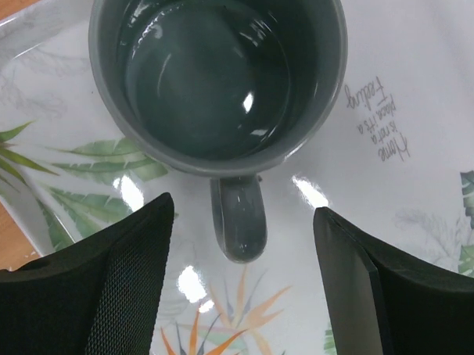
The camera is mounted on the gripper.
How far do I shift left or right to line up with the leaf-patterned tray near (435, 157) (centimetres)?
My estimate is 13.1 centimeters to the right.
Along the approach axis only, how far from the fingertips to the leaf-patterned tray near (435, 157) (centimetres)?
Roughly 7.6 centimeters.
